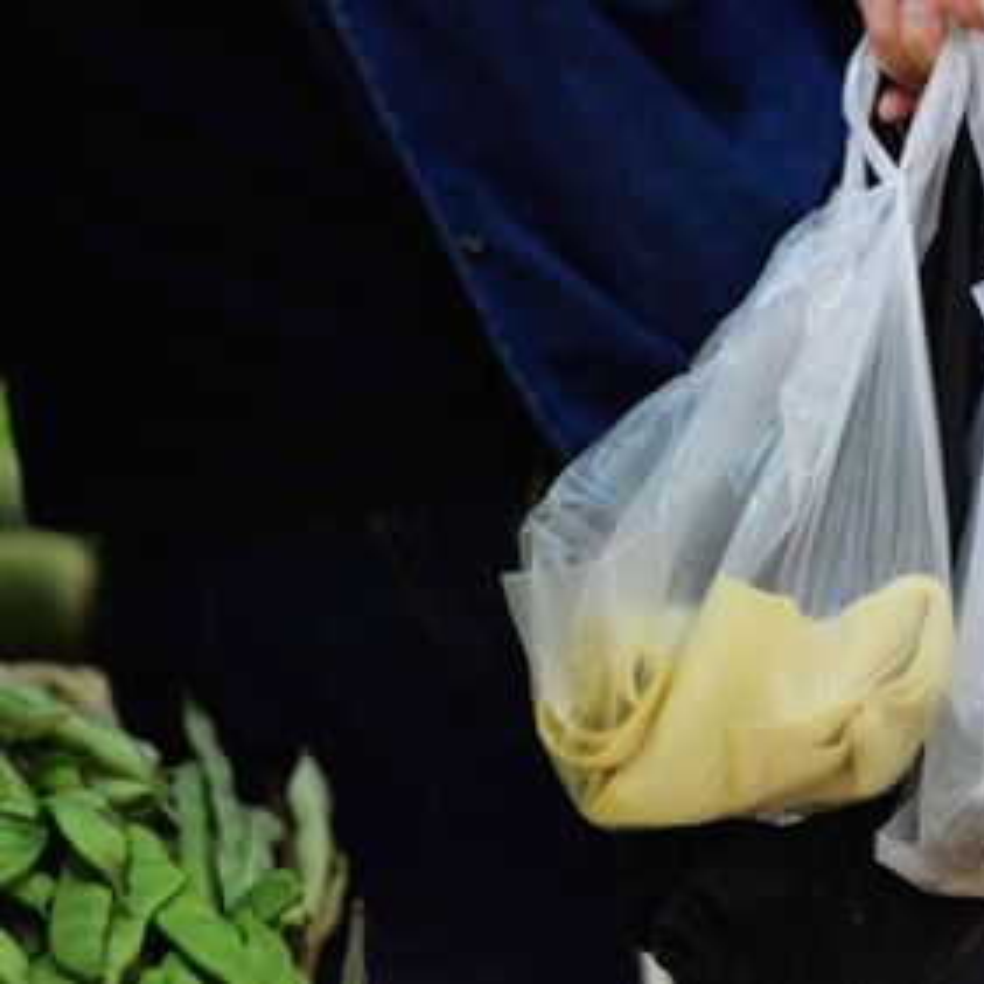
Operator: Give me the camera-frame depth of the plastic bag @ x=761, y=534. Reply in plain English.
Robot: The photo places the plastic bag @ x=761, y=534 at a depth of 1.75 m.
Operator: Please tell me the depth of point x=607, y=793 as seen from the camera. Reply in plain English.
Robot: Point x=607, y=793 lies at roughly 1.72 m from the camera.
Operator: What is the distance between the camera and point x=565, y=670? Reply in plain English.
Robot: The photo places point x=565, y=670 at a depth of 1.75 m.
